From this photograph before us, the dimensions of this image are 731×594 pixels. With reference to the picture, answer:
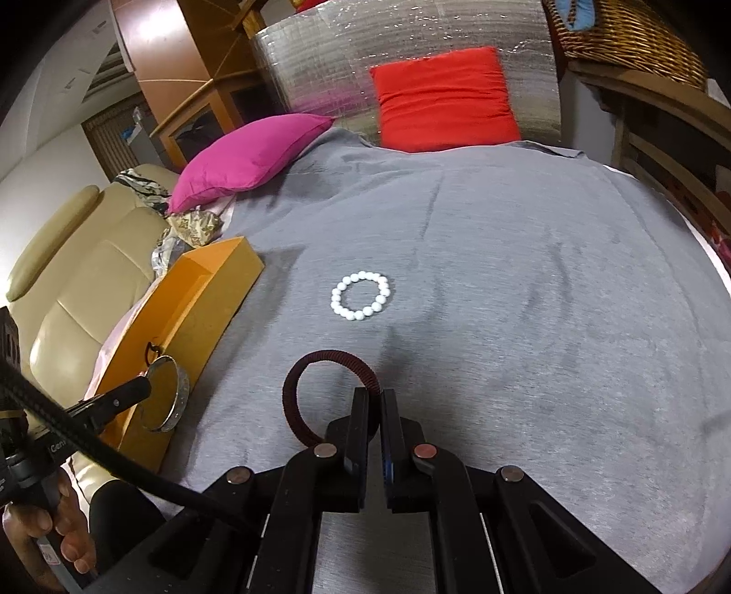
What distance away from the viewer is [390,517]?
0.506 feet

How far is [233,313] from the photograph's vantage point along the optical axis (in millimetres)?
352

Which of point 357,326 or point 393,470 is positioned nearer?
point 393,470

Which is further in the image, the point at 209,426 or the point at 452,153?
the point at 452,153

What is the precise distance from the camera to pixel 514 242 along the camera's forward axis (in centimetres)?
27.9

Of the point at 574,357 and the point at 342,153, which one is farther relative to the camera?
the point at 342,153

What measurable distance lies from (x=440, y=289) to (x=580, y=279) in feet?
0.495

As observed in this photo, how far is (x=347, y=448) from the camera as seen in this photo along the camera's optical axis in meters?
0.076

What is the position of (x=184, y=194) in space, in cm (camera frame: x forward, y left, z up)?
(55.4, 47.7, 32.8)

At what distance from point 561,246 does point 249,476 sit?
0.340 meters

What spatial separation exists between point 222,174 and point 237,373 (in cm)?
45.4

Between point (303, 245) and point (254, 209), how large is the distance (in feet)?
0.934

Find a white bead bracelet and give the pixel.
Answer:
(361, 296)

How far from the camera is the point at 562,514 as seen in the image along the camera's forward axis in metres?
0.043

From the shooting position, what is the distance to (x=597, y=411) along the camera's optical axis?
0.489ft

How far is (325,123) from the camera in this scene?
0.629m

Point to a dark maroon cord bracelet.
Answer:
(293, 402)

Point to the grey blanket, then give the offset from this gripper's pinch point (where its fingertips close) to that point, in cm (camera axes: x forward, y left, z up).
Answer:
(526, 297), offset (10.1, -14.3, 5.9)

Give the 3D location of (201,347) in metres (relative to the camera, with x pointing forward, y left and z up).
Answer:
(0.304, 0.209, -0.031)

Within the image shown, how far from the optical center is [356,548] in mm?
144
